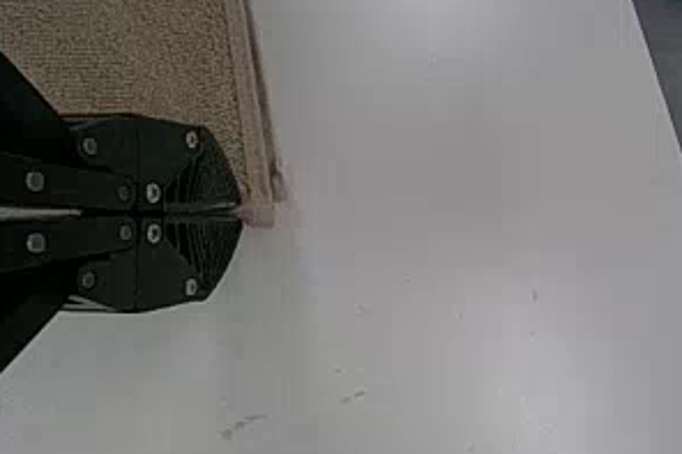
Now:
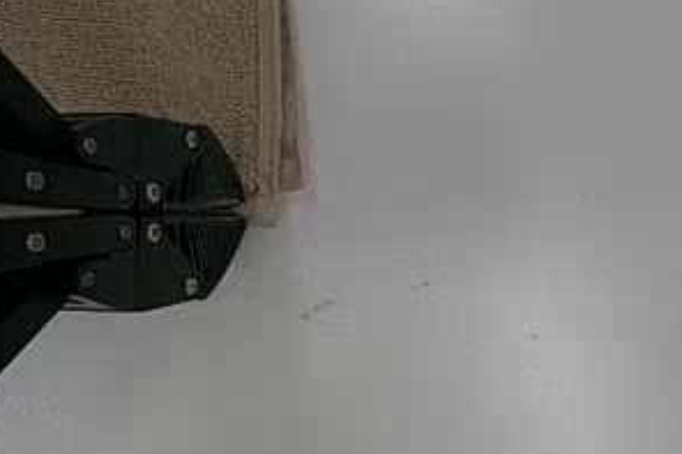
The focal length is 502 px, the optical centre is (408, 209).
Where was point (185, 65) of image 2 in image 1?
hidden
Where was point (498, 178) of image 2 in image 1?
[427, 295]
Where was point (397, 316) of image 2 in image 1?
[308, 446]
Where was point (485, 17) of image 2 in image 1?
[426, 125]
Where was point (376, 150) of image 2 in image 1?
[300, 270]
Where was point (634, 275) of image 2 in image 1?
[565, 391]
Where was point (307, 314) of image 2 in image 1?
[211, 448]
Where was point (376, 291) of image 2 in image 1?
[287, 420]
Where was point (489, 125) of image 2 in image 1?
[422, 239]
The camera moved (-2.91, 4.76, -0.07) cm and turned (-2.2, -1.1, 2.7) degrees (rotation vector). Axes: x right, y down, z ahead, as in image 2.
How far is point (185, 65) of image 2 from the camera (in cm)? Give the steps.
Match in image 1: hidden, so can't triangulate
Estimated depth ≈ 21.2 cm
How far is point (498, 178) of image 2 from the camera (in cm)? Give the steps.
Match in image 1: (427, 295)
Lens distortion: small
With the camera's turn undone = (427, 295) rotated by (2.2, 1.1, -2.7) degrees = (440, 274)
Shift in y = 274 - 178 = 96 px
Pixels from centre = 274 - 209 = 65 px
Depth = (focal length * move down - pixels from centre * move ahead) / shift = (502 * 4.76 - 65 * (-0.07)) / 96 = (2389.52 - (-4.55)) / 96 = 2394.07 / 96 = 24.9 cm
